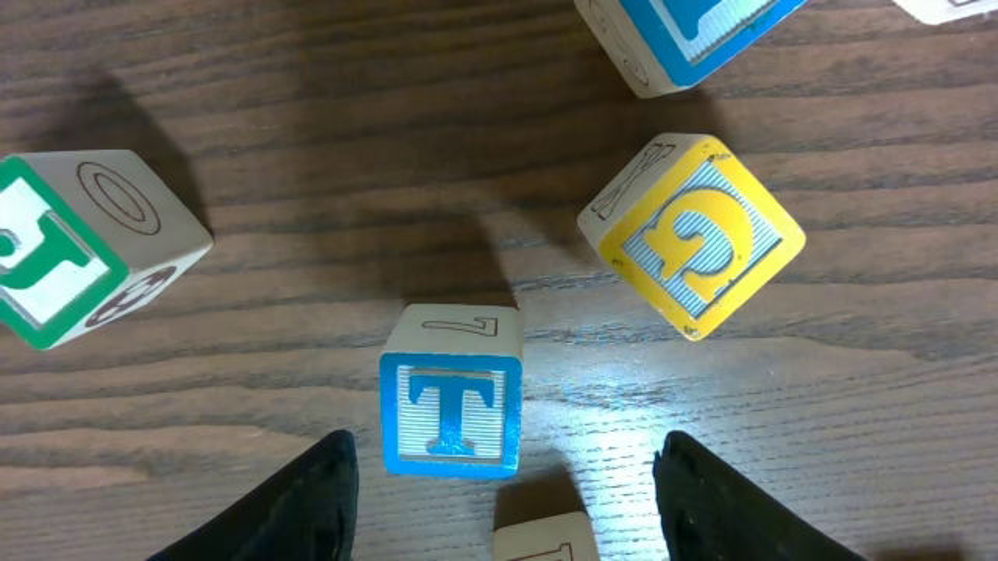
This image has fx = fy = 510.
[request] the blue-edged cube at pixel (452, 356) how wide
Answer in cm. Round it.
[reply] approx. 3cm
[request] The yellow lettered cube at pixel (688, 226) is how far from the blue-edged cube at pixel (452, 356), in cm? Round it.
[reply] approx. 5cm
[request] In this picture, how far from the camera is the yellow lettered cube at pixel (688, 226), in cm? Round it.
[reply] approx. 10cm
